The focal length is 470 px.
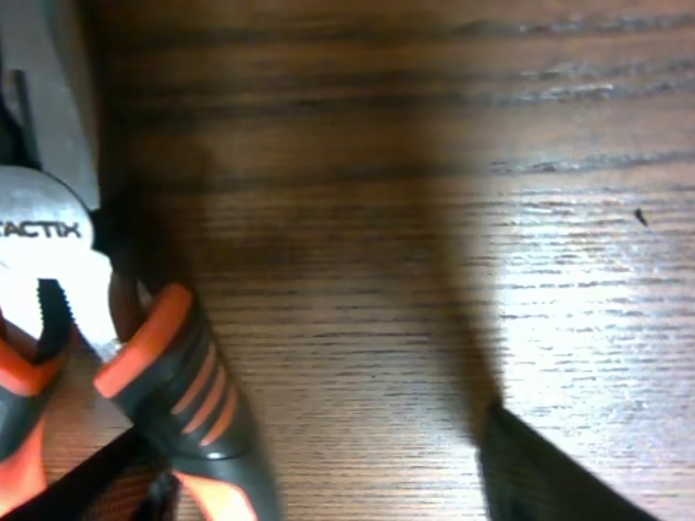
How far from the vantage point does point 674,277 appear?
0.082 meters

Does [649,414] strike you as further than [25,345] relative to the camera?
Yes

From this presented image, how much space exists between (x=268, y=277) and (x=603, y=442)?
80 mm

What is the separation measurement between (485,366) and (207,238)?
0.057 m

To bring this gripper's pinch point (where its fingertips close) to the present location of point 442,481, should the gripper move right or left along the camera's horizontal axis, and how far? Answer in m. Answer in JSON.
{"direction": "right", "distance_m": 0.025}

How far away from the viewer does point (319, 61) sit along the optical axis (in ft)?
0.209

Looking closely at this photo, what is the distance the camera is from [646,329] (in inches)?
3.42

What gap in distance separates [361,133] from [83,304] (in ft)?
0.156

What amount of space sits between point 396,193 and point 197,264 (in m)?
0.035

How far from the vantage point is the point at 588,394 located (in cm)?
9.4

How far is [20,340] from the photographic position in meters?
0.070

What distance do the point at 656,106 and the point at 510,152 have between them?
0.068 ft

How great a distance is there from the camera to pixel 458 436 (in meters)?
0.100

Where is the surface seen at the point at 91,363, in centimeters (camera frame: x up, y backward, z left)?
(-2.0, -8.9, 4.9)

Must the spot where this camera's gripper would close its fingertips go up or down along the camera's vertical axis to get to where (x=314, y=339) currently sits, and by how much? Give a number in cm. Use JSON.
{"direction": "up", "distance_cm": 2.0}

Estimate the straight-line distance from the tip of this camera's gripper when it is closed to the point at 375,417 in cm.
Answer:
1.0

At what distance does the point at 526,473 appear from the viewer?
0.240ft

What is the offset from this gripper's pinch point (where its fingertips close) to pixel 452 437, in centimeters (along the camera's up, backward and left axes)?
(-0.3, -0.5, -2.6)

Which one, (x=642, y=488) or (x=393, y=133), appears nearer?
(x=393, y=133)

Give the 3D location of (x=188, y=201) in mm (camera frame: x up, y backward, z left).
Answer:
(9, -73, 25)

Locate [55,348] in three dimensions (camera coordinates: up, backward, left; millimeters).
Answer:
(-14, -74, 47)

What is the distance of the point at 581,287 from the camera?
82mm

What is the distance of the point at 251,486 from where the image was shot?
8.4 cm

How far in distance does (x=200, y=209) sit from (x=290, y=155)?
0.017 metres
